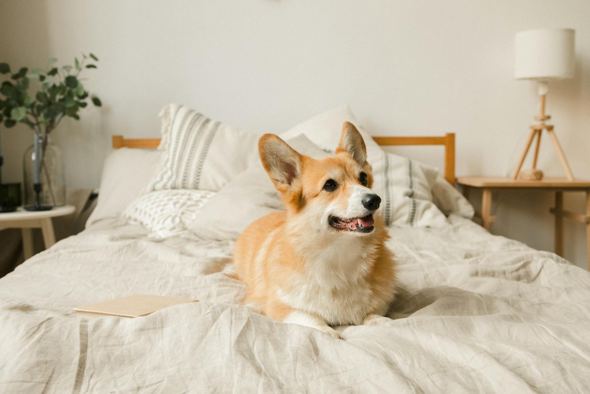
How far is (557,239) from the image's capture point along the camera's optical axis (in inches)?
114

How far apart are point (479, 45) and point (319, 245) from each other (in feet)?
7.81

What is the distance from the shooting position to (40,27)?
9.77ft

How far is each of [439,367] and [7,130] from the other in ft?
10.9

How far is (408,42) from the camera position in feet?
9.45

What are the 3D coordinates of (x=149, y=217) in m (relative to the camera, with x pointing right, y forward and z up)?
(-0.72, 2.16, -0.10)

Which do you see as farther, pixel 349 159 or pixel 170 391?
pixel 349 159

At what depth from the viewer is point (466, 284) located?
1.26 metres

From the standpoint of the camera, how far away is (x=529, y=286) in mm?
1199

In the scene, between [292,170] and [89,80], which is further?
[89,80]

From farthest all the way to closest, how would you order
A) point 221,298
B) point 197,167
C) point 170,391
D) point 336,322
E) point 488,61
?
point 488,61 > point 197,167 > point 221,298 > point 336,322 > point 170,391

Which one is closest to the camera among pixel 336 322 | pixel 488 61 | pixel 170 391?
pixel 170 391

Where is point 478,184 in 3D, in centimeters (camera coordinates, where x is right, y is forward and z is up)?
(103, 248, 7)

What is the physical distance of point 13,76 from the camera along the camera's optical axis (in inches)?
105

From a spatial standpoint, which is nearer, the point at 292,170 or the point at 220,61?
the point at 292,170

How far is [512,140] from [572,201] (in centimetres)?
57

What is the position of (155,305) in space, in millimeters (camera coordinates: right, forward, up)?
(-319, 1011, -248)

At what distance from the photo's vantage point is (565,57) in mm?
2467

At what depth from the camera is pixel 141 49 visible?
2975 millimetres

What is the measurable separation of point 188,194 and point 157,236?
317mm

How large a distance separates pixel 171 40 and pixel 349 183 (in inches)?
91.8

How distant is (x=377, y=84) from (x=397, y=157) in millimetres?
800

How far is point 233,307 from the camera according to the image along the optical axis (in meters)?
0.86
